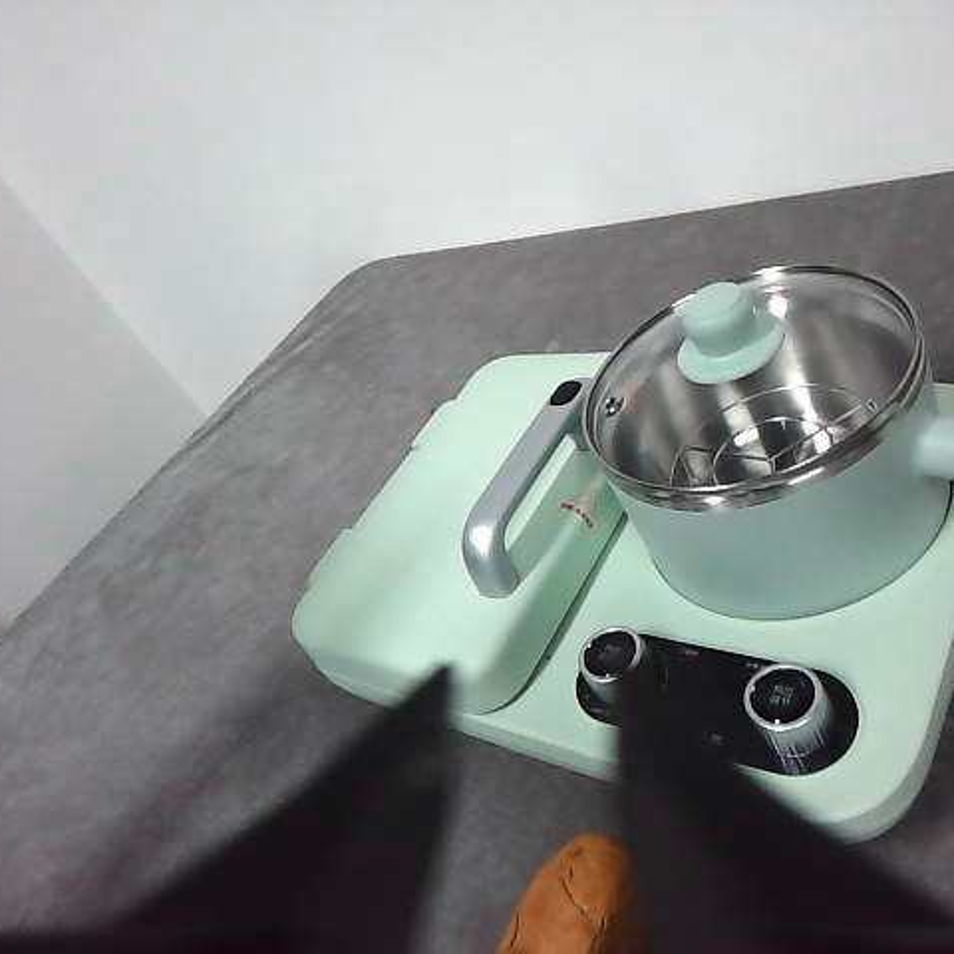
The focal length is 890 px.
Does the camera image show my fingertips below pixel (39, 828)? No.
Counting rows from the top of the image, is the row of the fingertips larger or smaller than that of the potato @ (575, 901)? The row number is smaller for the fingertips.
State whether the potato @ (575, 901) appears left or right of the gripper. Right, no doubt.
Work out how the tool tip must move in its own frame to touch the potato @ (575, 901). You'd move 2.0 cm to the right, 23.2 cm down and 18.3 cm forward.
